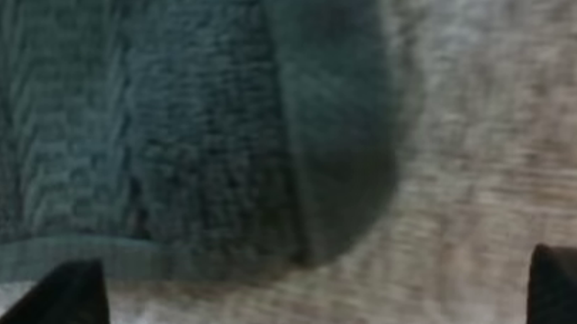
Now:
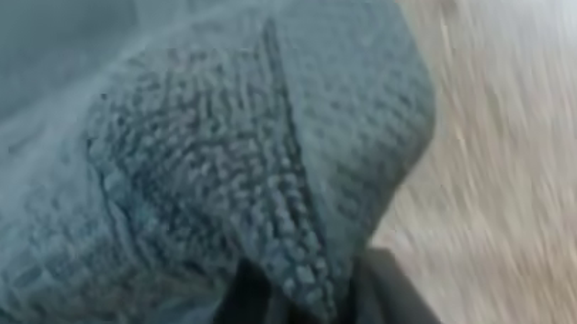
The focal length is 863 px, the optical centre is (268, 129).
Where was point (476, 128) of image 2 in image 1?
out of view
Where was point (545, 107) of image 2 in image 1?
out of view
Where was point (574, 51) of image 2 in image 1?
out of view
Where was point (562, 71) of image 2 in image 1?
out of view
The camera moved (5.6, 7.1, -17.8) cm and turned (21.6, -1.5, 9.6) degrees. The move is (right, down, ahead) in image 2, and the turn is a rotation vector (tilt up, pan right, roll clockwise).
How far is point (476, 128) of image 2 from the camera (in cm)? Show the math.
Match in image 1: out of view, so can't triangulate
Estimated depth ≈ 29.1 cm
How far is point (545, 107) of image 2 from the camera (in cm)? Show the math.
Match in image 1: out of view, so can't triangulate
Estimated depth ≈ 28.8 cm
